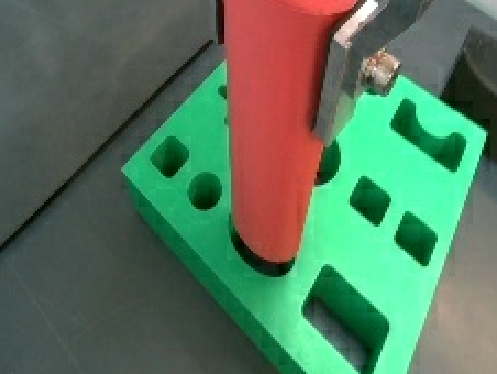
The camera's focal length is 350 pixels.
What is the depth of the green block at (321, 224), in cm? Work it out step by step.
True size ≈ 24.1 cm
Edge pixels: (232, 314), (442, 104)
Size in pixels = sqrt((442 - 232)^2 + (314 - 104)^2) = 297 px
Depth = focal length * true size / size in pixels = 350 * 24.1 / 297 = 28.4 cm
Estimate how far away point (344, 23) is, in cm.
12.0
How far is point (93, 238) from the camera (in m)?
0.306
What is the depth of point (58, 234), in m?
0.306
